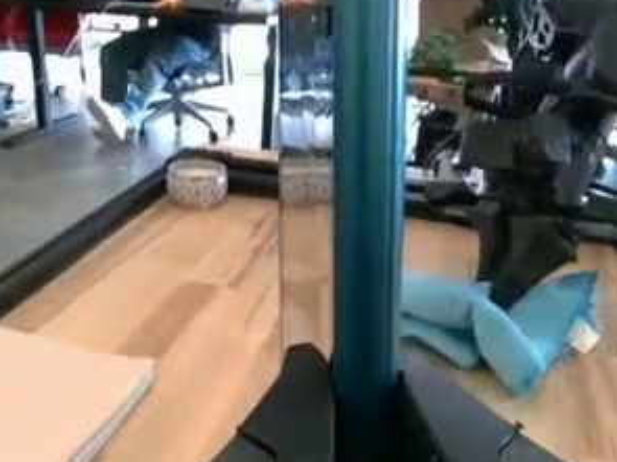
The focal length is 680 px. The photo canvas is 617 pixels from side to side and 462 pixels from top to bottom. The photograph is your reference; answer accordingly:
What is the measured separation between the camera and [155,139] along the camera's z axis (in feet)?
11.997

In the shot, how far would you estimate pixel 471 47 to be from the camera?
91.91 inches

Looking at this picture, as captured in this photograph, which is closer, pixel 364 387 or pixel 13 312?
pixel 364 387

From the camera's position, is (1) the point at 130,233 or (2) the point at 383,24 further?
(1) the point at 130,233

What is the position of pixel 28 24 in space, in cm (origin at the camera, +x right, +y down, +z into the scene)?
(-145.5, -107.2, 355.1)

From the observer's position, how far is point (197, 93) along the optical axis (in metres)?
3.616

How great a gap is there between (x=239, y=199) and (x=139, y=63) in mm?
3015

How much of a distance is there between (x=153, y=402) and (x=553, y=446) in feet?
0.758

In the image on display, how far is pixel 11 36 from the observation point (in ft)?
12.671

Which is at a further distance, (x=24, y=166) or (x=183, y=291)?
(x=24, y=166)

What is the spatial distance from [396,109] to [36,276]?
0.483 metres

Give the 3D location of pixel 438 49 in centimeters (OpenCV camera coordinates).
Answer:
(44.3, -61.9, 236.0)

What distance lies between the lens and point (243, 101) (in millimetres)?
3634

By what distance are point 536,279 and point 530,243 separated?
0.026 metres

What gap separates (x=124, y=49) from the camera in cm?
348.2

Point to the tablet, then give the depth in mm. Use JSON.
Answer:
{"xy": [362, 116], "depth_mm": 81}

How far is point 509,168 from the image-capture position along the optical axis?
478 mm

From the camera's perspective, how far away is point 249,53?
3566 mm
